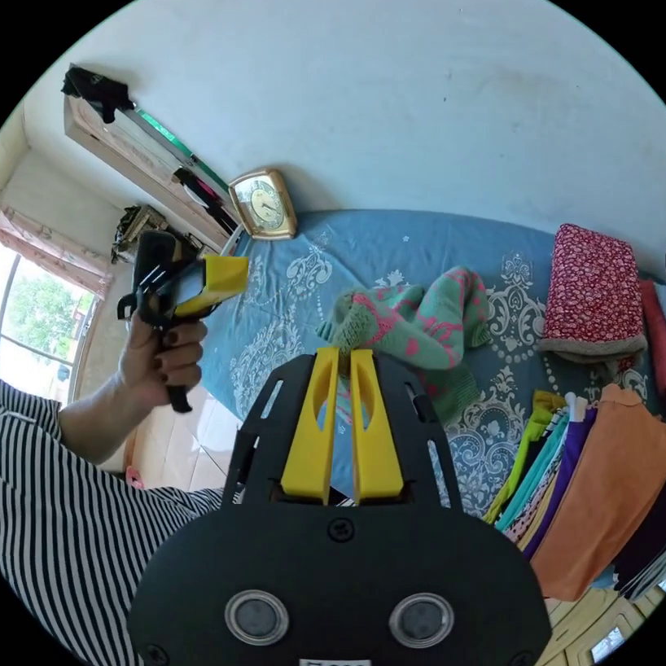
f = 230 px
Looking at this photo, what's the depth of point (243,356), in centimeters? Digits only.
109.2
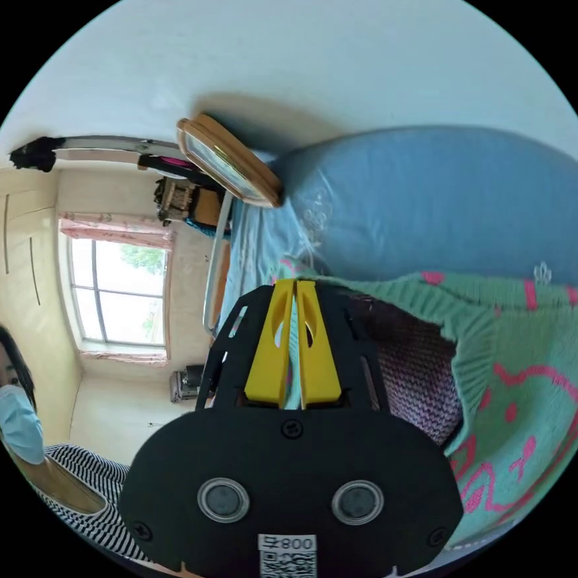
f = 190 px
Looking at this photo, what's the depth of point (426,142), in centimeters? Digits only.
19.1
